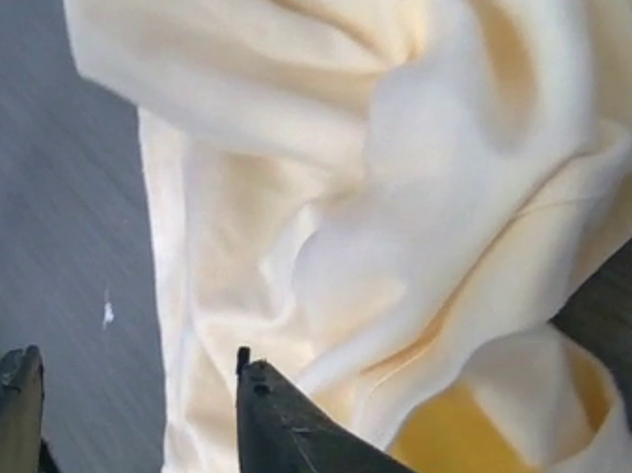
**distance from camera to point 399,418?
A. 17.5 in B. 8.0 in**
B. 8.0 in

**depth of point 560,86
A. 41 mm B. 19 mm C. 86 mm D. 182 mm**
D. 182 mm

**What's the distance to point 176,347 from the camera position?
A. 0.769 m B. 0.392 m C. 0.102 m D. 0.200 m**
B. 0.392 m

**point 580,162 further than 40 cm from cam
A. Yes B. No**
B. No

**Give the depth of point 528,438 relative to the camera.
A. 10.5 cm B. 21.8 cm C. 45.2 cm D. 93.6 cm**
B. 21.8 cm

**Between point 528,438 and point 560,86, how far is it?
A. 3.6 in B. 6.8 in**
A. 3.6 in

